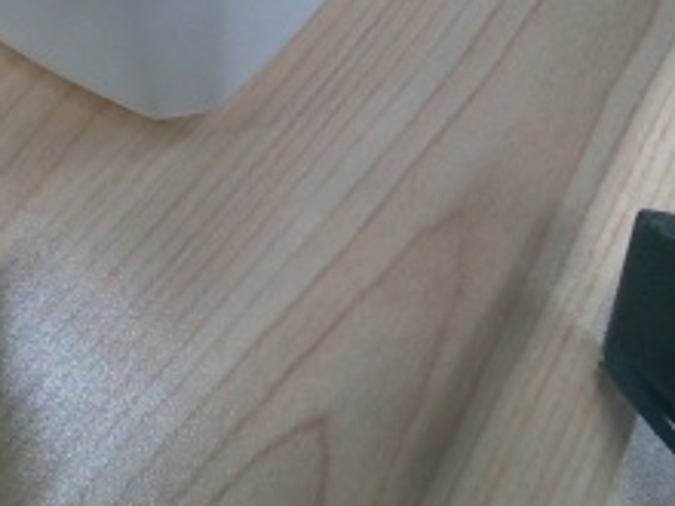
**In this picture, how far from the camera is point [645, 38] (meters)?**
0.133

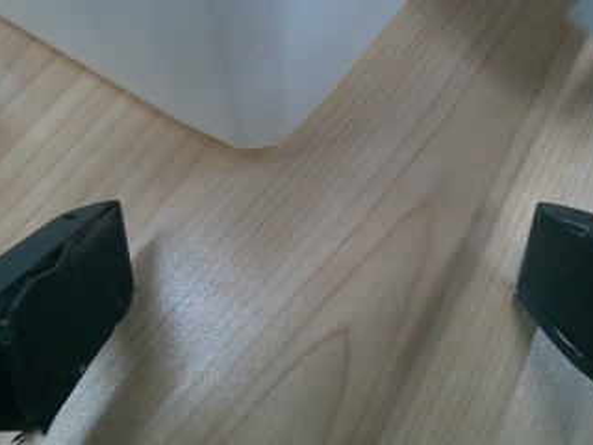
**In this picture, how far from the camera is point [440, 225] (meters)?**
0.107

